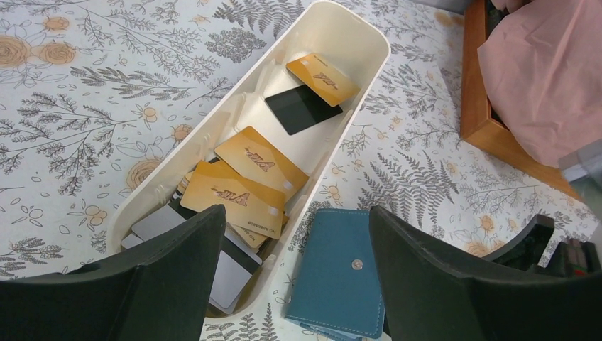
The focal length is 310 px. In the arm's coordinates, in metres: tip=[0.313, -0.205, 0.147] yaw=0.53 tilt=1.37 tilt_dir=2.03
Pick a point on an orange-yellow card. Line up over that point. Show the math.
Orange-yellow card: at (331, 84)
Where the gripper would land: (254, 258)
Offset right in the image ≈ 0.078 m
Offset up in the image ≈ 0.215 m
Image right, in the arm's axes = (cos(yaw), sin(yaw)) = (cos(0.53), sin(0.53)) = (0.863, 0.506)
Image up, in the arm's axes = (-sin(yaw), cos(yaw)) = (-0.506, 0.863)
Move = offset right × image right + offset up × image up = 0.078 × (0.863, 0.506) + 0.215 × (-0.506, 0.863) = (-0.041, 0.225) m
Target = tip + move = (0.313, -0.205) + (-0.041, 0.225) = (0.272, 0.020) m
Length of the move = √((-0.041)² + 0.225²) = 0.229 m
Lined up before the move (within 0.02 m)? 0.229 ≥ 0.02, so no
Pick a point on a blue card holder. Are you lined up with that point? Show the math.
Blue card holder: at (337, 305)
Where the gripper would land: (254, 258)
Offset right in the image ≈ 0.062 m
Offset up in the image ≈ -0.034 m
Image right, in the arm's axes = (cos(yaw), sin(yaw)) = (cos(0.53), sin(0.53)) = (0.863, 0.506)
Image up, in the arm's axes = (-sin(yaw), cos(yaw)) = (-0.506, 0.863)
Move = offset right × image right + offset up × image up = 0.062 × (0.863, 0.506) + (-0.034) × (-0.506, 0.863) = (0.071, 0.002) m
Target = tip + move = (0.313, -0.205) + (0.071, 0.002) = (0.384, -0.203) m
Length of the move = √(0.071² + 0.002²) = 0.071 m
Lined up (within 0.02 m)? 0.071 ≥ 0.02, so no
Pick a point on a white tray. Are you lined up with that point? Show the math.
White tray: at (329, 32)
Where the gripper would land: (254, 258)
Offset right in the image ≈ 0.065 m
Offset up in the image ≈ 0.270 m
Image right, in the arm's axes = (cos(yaw), sin(yaw)) = (cos(0.53), sin(0.53)) = (0.863, 0.506)
Image up, in the arm's axes = (-sin(yaw), cos(yaw)) = (-0.506, 0.863)
Move = offset right × image right + offset up × image up = 0.065 × (0.863, 0.506) + 0.270 × (-0.506, 0.863) = (-0.081, 0.266) m
Target = tip + move = (0.313, -0.205) + (-0.081, 0.266) = (0.232, 0.061) m
Length of the move = √((-0.081)² + 0.266²) = 0.278 m
Lined up (within 0.02 m)? 0.278 ≥ 0.02, so no
